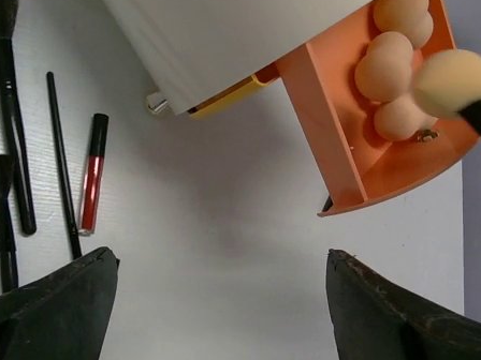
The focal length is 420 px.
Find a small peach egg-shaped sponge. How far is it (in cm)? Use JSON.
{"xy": [453, 78], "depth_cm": 22.7}
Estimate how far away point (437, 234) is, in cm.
69.7
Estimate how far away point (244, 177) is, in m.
0.46
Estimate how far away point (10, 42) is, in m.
0.32
